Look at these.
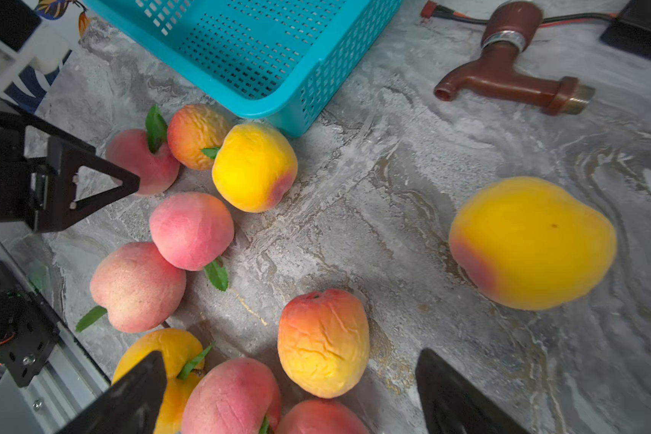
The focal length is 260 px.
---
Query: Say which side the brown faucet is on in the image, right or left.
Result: Right.
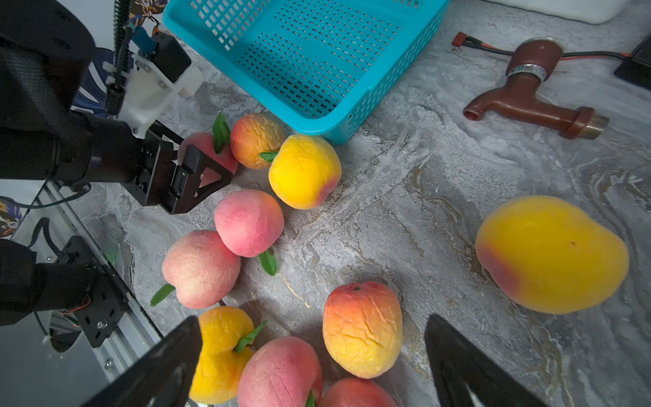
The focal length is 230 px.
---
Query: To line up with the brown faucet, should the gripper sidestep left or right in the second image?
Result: Right.
